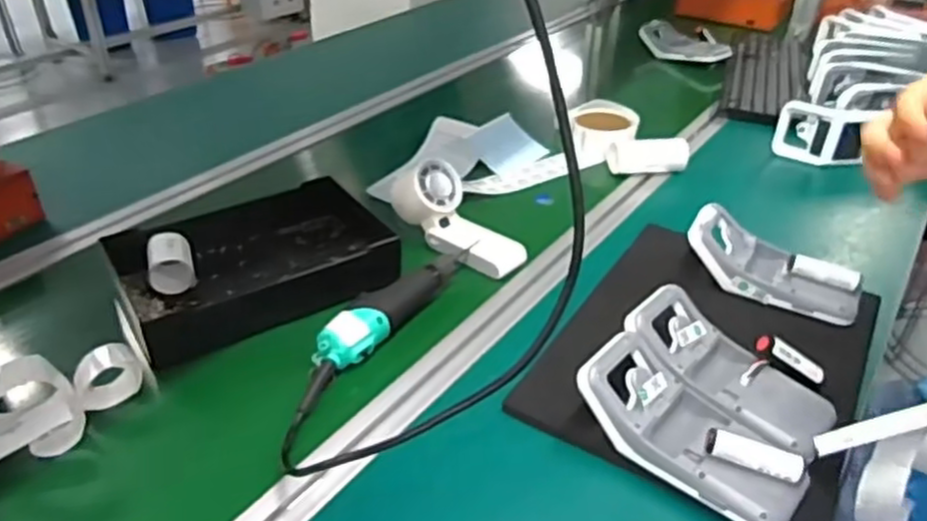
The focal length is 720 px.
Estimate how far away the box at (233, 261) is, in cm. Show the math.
Edge pixels: (127, 316), (384, 224)
True size ≈ 28.4 cm
Size in pixels = √((384 − 127)² + (316 − 224)²) = 273 px
Depth = focal length × true size / size in pixels = 720 × 28.4 / 273 = 74.9 cm
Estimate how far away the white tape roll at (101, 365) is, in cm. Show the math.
Edge pixels: (73, 377), (143, 376)
True size ≈ 5.9 cm
Size in pixels = √((143 − 73)² + (377 − 376)²) = 70 px
Depth = focal length × true size / size in pixels = 720 × 5.9 / 70 = 60.7 cm
